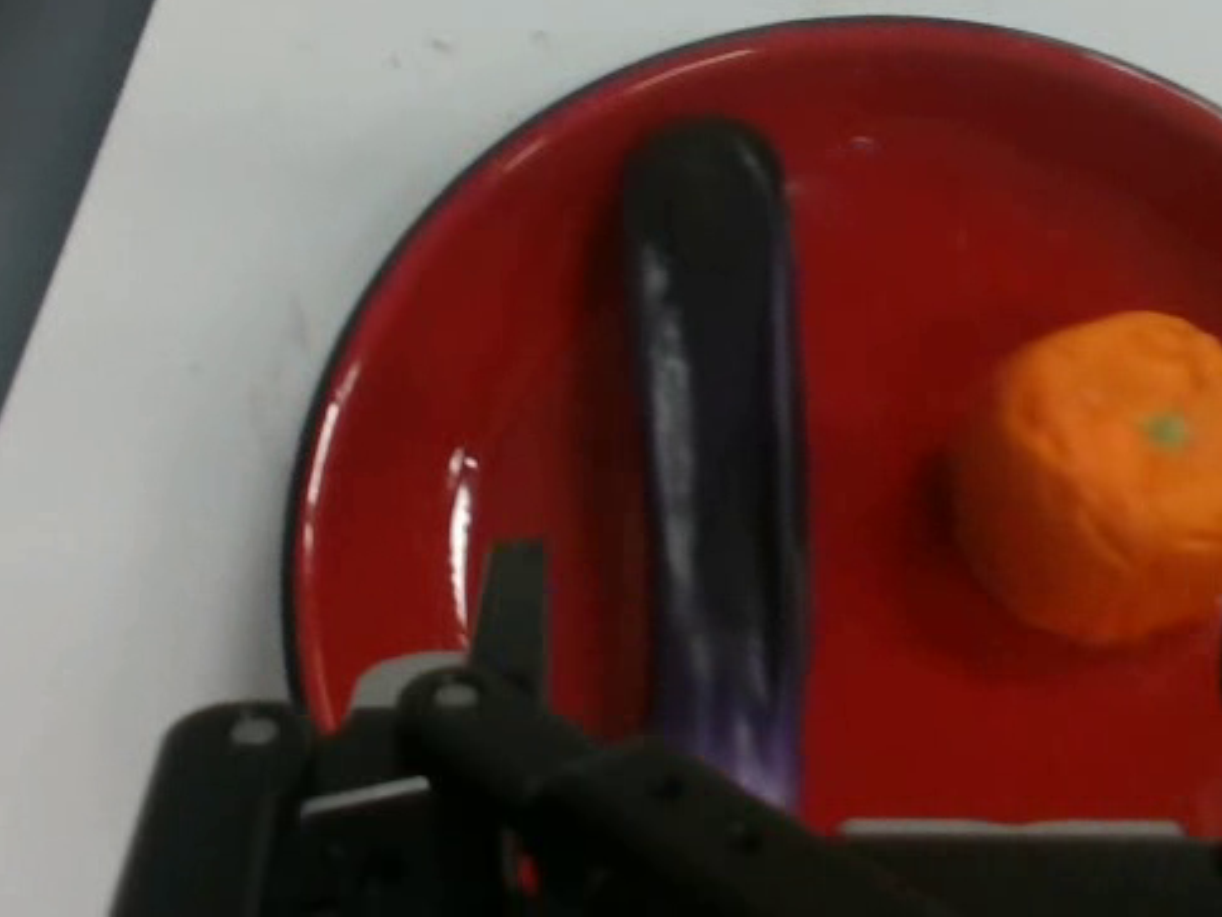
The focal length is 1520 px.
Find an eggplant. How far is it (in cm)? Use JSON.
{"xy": [705, 190], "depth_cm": 33.2}
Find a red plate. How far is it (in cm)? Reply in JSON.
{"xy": [996, 185], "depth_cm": 35.7}
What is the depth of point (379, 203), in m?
0.384
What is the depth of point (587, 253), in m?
0.355
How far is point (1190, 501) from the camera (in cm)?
27.9
